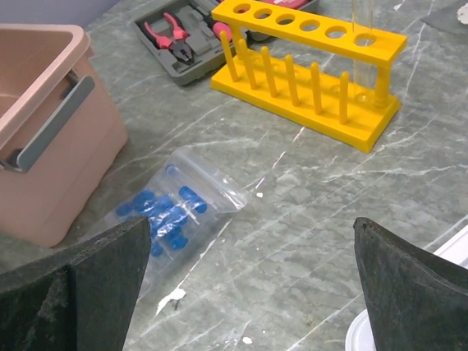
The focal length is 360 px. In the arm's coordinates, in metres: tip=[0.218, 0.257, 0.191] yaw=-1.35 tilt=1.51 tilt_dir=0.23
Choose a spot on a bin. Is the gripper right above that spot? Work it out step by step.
Bin: pixel (19, 134)
Spot straight below the gripper: (305, 331)
Gap right in the image ≈ -0.220 m
Gap up in the image ≈ 0.138 m
Image right, in the arm's axes = (cos(yaw), sin(yaw)) = (cos(-1.35), sin(-1.35)) = (0.219, -0.976)
Image up, in the arm's axes = (-sin(yaw), cos(yaw)) = (0.976, 0.219)
Move = gap right × image right + gap up × image up = -0.220 × (0.219, -0.976) + 0.138 × (0.976, 0.219) = (0.087, 0.245) m
Target = tip + move = (0.218, 0.257) + (0.087, 0.245) = (0.305, 0.502) m
Distance to move = √(0.087² + 0.245²) = 0.260 m
Lined up (within 0.02 m)? 0.260 ≥ 0.02, so no
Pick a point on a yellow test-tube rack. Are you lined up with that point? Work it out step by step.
Yellow test-tube rack: pixel (343, 109)
Spot straight below the gripper: (305, 331)
Gap right in the image ≈ 0.059 m
Gap up in the image ≈ 0.208 m
Image right, in the arm's axes = (cos(yaw), sin(yaw)) = (cos(-1.35), sin(-1.35)) = (0.219, -0.976)
Image up, in the arm's axes = (-sin(yaw), cos(yaw)) = (0.976, 0.219)
Move = gap right × image right + gap up × image up = 0.059 × (0.219, -0.976) + 0.208 × (0.976, 0.219) = (0.216, -0.012) m
Target = tip + move = (0.218, 0.257) + (0.216, -0.012) = (0.434, 0.245) m
Distance to move = √(0.216² + (-0.012)²) = 0.216 m
Lined up (within 0.02 m)? 0.216 ≥ 0.02, so no
